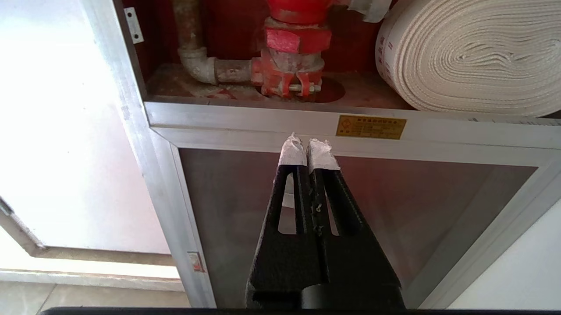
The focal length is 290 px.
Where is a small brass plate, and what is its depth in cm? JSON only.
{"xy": [371, 126], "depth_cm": 38.9}
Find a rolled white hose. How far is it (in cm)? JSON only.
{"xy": [473, 57], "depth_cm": 36.6}
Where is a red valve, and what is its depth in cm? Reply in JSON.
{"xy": [297, 65], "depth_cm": 38.9}
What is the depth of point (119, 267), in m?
1.073
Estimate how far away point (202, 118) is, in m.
0.394
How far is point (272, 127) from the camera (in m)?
0.398
